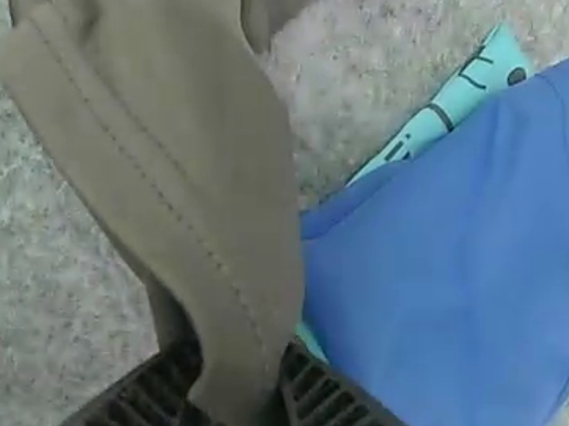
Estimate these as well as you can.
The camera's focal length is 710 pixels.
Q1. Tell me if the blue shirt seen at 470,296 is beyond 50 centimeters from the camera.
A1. no

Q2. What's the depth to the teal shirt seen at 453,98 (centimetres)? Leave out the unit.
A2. 31.9

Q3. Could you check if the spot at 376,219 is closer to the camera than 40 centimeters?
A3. yes

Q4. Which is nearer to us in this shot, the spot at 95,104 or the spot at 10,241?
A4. spot at 95,104

